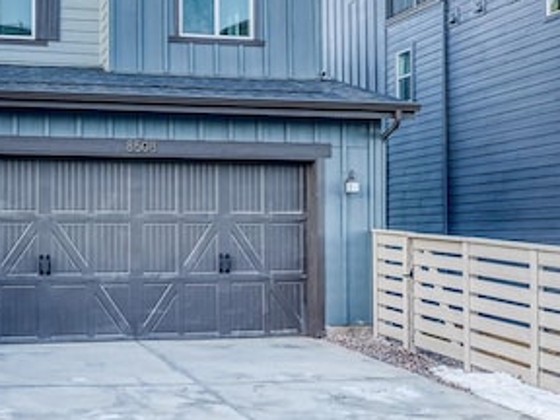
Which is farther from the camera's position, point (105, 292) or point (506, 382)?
point (105, 292)

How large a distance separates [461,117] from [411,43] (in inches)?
91.6

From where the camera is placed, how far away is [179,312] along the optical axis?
10592mm

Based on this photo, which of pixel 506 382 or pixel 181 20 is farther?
pixel 181 20

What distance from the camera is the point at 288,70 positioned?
11.9 meters

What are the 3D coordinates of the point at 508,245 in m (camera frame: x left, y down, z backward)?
(-2.09, 0.34, -8.33)

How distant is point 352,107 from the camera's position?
427 inches

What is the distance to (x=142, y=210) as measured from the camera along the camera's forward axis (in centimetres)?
1044

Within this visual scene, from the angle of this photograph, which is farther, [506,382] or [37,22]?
[37,22]

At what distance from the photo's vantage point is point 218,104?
10227 mm

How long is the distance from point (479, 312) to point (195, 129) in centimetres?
396

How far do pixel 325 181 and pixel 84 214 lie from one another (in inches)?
122

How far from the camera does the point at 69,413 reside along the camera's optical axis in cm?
648

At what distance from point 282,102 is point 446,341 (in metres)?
3.35

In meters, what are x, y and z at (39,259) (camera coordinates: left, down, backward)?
(2.86, 0.59, -9.94)

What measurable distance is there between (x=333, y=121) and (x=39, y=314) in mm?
4413

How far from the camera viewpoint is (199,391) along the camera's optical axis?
7.52 metres

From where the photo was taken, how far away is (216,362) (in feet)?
29.7

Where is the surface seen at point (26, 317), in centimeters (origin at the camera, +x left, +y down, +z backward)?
(302, 129, -991)

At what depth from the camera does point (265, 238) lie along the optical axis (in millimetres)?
11016

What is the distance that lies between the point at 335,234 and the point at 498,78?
5042 mm
